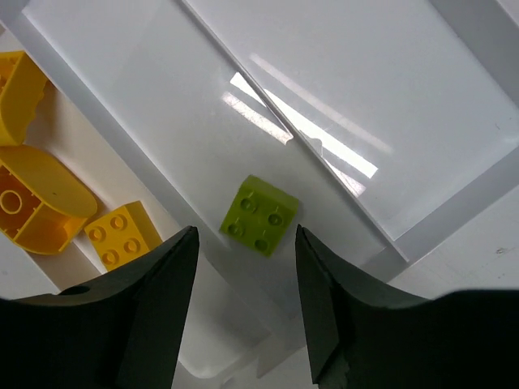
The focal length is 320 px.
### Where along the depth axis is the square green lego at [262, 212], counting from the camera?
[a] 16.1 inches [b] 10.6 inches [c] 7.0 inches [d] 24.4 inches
c

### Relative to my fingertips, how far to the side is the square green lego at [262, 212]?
right 0.3 inches

